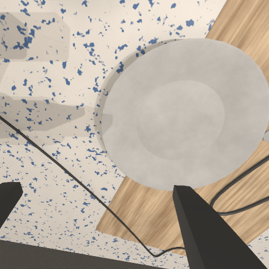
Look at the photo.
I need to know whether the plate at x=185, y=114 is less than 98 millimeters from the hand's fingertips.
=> no
